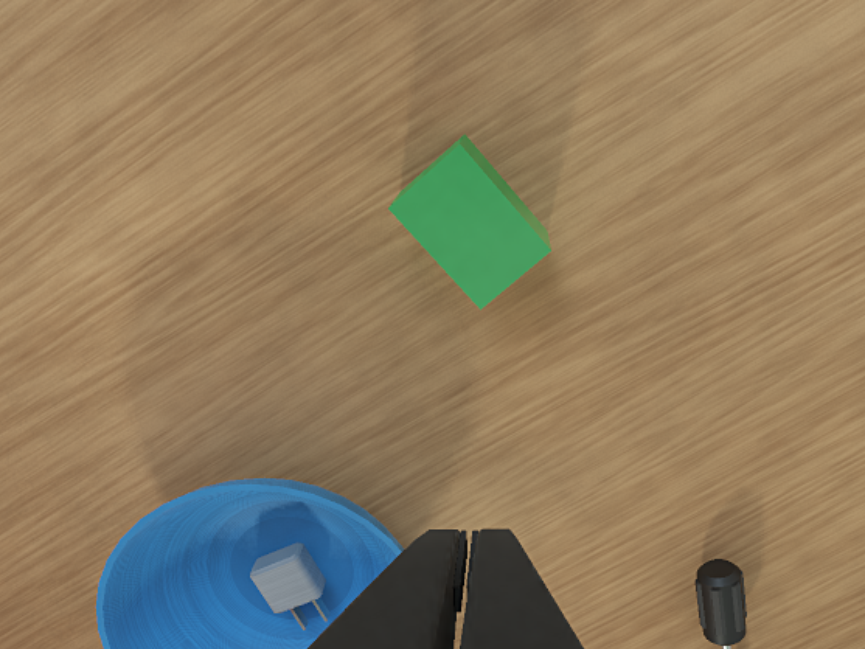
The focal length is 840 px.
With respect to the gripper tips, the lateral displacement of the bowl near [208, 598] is 15.3 cm left.
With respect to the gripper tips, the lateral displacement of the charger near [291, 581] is 10.7 cm left.
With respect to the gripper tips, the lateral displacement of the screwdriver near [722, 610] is 10.9 cm right.
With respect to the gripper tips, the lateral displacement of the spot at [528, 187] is 1.1 cm right.
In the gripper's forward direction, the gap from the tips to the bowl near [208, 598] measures 23.7 cm.
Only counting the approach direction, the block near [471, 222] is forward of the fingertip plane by 20.9 cm.
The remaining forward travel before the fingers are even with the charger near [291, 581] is 22.7 cm.
